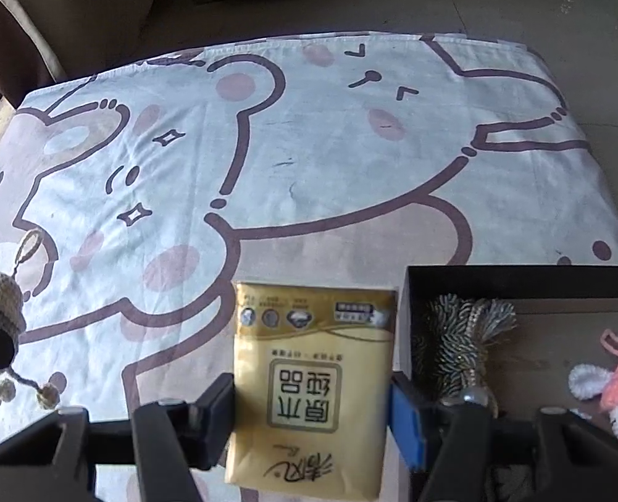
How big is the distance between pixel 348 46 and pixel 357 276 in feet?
0.97

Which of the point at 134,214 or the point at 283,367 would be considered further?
the point at 134,214

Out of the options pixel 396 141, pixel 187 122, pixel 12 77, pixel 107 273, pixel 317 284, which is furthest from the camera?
pixel 12 77

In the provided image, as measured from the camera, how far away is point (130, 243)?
38.6cm

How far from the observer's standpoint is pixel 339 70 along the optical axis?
47.6 cm

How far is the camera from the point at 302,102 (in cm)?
45.8

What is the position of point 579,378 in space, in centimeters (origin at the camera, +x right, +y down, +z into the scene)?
(18.4, 8.5, 26.5)

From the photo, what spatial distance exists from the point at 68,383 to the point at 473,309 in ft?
1.02

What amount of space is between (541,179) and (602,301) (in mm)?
132

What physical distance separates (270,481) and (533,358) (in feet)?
0.77

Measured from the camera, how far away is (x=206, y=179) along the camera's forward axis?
0.42 metres

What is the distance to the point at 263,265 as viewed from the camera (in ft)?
1.17

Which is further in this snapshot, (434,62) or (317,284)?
(434,62)

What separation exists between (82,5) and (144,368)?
62.9 centimetres

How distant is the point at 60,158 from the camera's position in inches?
18.75

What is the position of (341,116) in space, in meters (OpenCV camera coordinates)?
(0.032, -0.133, 0.439)

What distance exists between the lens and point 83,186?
17.39 inches

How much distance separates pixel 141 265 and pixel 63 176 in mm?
181

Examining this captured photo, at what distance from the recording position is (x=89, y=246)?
1.302 ft

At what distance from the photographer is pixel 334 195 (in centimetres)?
38.5

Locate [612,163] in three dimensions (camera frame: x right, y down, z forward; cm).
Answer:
(46.6, -13.9, 58.8)

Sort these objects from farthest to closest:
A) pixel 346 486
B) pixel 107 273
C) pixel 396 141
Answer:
pixel 396 141 → pixel 107 273 → pixel 346 486

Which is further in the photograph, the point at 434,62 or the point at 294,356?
the point at 434,62
